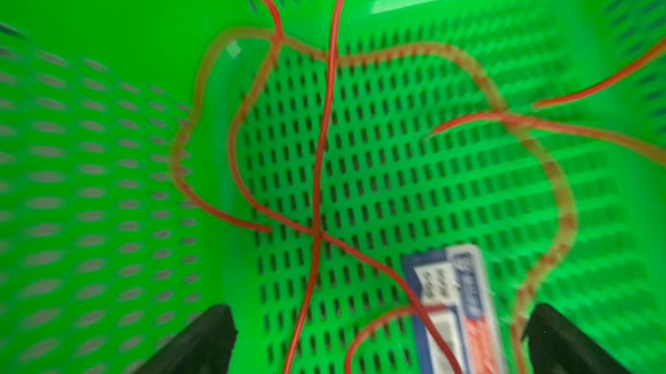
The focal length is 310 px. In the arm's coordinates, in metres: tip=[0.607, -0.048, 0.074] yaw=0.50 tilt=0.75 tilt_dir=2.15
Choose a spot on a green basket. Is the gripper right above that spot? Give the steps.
Green basket: pixel (65, 3)
Where the gripper would land: (380, 300)
Offset right in the image ≈ -0.100 m
Offset up in the image ≈ 0.094 m
Image right, in the arm's axes = (cos(yaw), sin(yaw)) = (cos(0.50), sin(0.50)) = (0.878, 0.479)
Image up, in the arm's axes = (-sin(yaw), cos(yaw)) = (-0.479, 0.878)
Move = offset right × image right + offset up × image up = -0.100 × (0.878, 0.479) + 0.094 × (-0.479, 0.878) = (-0.133, 0.035) m
New position = tip + move = (0.607, -0.048) + (-0.133, 0.035) = (0.474, -0.013) m
Distance to move = √((-0.133)² + 0.035²) = 0.138 m
Lined up (within 0.02 m)? 0.138 ≥ 0.02, so no
